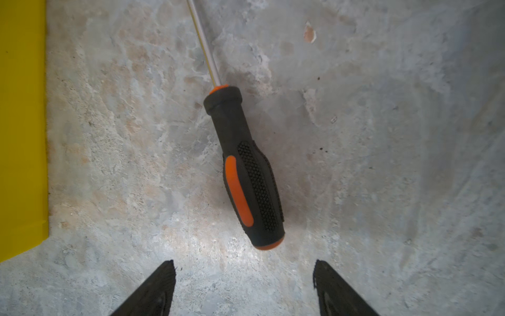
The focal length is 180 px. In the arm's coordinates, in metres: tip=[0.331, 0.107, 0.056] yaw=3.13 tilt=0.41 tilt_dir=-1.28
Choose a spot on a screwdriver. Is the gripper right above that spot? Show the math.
Screwdriver: at (248, 173)
Where the gripper would land: (247, 248)
Error right in the picture ≈ 0.001 m
Error up in the picture ≈ 0.045 m
Picture right, in the arm's axes = (cos(yaw), sin(yaw)) = (cos(3.13), sin(3.13)) = (-1.000, 0.012)
Picture up, in the arm's axes = (-sin(yaw), cos(yaw)) = (-0.012, -1.000)
Move = error right × picture right + error up × picture up = 0.001 × (-1.000, 0.012) + 0.045 × (-0.012, -1.000) = (-0.002, -0.045) m
Goal = tip + move = (0.331, 0.107) + (-0.002, -0.045) = (0.329, 0.062) m
Distance to move = √((-0.002)² + (-0.045)²) = 0.045 m
Lined up (within 0.02 m)? 0.045 ≥ 0.02, so no
